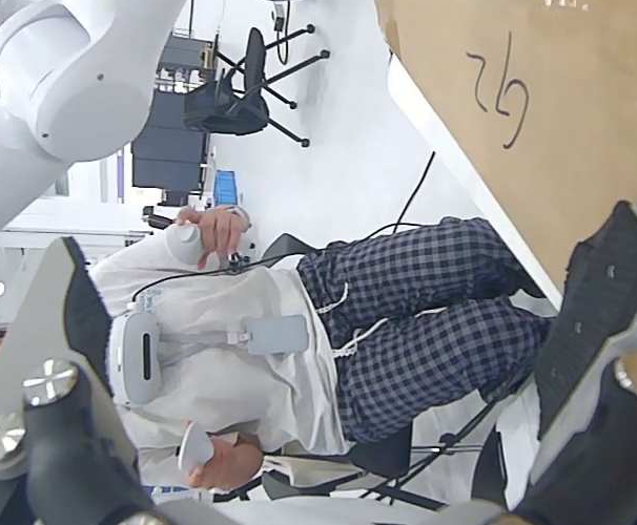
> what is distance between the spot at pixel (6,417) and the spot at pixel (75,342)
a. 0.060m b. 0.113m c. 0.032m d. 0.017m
d
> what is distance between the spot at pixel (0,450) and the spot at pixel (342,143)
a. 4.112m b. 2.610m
b
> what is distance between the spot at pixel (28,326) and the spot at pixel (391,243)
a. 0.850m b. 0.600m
a
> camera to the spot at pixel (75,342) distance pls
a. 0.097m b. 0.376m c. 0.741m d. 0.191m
a
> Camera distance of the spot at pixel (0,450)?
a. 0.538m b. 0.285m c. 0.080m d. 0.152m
c
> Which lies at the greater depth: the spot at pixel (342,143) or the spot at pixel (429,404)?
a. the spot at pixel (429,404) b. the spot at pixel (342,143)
b
